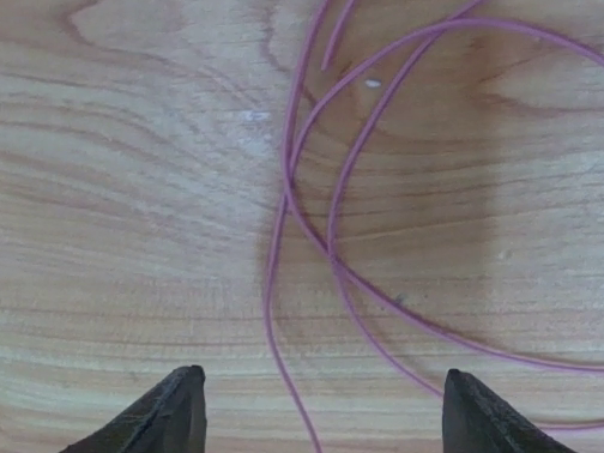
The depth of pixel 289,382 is 19 cm.
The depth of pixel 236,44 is 16 cm.
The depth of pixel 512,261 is 16 cm.
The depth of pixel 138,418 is 11 cm.
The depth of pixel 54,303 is 19 cm.
